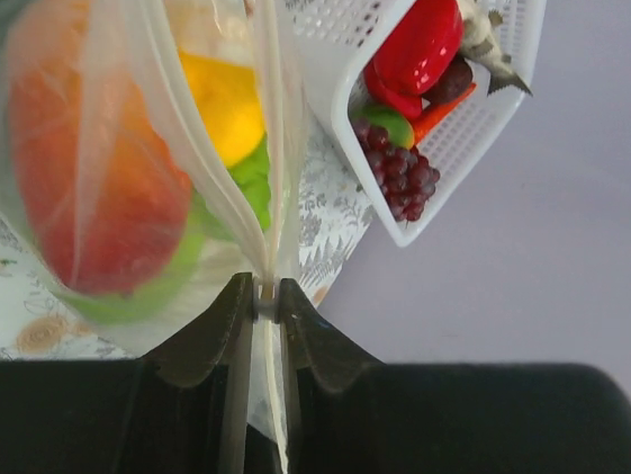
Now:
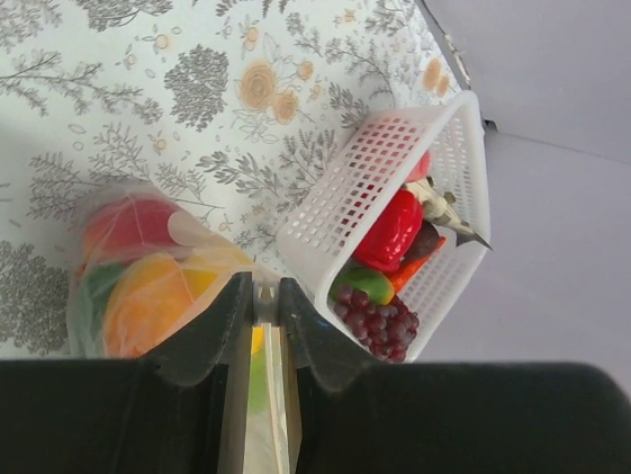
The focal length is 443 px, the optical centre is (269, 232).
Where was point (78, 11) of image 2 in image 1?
out of view
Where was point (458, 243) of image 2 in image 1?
[490, 90]
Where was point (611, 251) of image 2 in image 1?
out of view
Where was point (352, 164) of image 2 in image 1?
out of view
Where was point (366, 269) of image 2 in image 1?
[385, 107]
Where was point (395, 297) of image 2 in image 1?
[414, 148]
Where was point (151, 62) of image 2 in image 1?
out of view
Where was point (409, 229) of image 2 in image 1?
[443, 51]
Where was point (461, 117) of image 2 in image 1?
out of view
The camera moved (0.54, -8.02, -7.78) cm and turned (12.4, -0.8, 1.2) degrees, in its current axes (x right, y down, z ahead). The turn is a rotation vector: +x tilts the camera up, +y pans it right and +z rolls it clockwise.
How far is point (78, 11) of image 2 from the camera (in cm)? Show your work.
Same point in image 1: out of view, so can't triangulate
Depth ≈ 25.9 cm
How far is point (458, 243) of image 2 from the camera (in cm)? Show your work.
Same point in image 1: (490, 90)
Lens distortion: small
Without the rotation = (490, 90) rotated by (-12.4, 0.8, -1.2) degrees = (486, 185)
Shift in y = 185 − 243 = -58 px
Pixels from centre = 185 − 232 = -47 px
Depth = (focal length × move down − pixels from centre × move ahead) ÷ shift = (443 × (-8.02) − (-47) × (-7.78)) ÷ (-58) = (-3552.86 − 365.66) ÷ (-58) = -3918.52 ÷ (-58) = 67.6 cm
